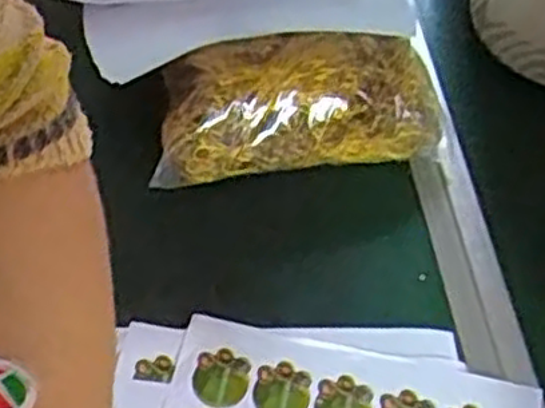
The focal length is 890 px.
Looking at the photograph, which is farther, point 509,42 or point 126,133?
point 509,42

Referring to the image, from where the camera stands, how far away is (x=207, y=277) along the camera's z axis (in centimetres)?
58.6

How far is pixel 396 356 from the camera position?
0.565 meters

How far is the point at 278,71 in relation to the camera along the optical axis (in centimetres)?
58.7

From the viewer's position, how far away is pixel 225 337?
565 mm

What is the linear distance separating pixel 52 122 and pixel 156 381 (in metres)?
0.272

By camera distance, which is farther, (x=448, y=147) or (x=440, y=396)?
(x=448, y=147)

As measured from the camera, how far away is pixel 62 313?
29.0 cm

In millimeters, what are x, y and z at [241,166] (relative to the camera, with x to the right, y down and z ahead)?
(-22, -26, 610)

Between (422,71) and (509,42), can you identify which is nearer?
(422,71)

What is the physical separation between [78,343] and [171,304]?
11.21 inches

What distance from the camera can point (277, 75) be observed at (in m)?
0.587

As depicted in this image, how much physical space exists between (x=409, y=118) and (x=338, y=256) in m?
0.108

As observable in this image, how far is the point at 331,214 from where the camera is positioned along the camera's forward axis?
2.049 ft

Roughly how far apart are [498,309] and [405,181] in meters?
0.115

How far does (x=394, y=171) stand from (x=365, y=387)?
0.170m

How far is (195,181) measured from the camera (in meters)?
0.613

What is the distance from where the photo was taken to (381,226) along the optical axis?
0.622 metres

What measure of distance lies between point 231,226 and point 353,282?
9.1 cm

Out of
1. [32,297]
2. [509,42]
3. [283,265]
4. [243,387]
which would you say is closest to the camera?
[32,297]

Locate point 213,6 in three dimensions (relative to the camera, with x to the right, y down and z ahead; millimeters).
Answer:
(-40, -134, 605)

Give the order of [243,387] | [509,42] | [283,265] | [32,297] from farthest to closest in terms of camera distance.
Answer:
[509,42] → [283,265] → [243,387] → [32,297]

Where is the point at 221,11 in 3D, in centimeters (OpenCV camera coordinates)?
(-3.5, -13.0, 60.2)
